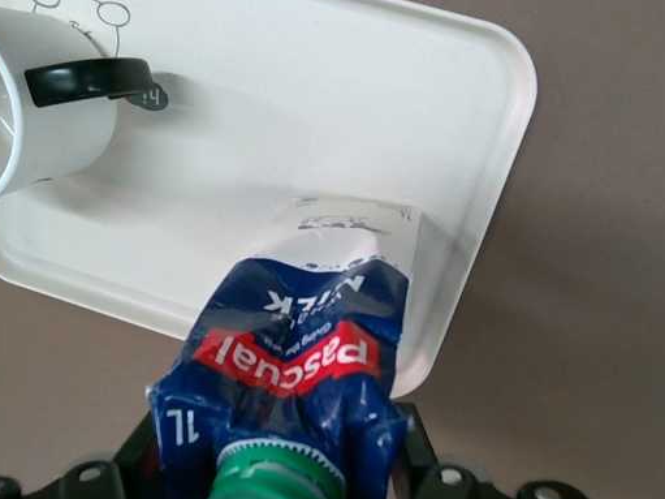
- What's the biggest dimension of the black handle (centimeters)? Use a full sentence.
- Lengthwise, the black handle comes in at around 5.6cm.
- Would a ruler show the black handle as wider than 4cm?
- no
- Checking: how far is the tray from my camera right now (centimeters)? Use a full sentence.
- The scene depth at the tray is 26.9cm.
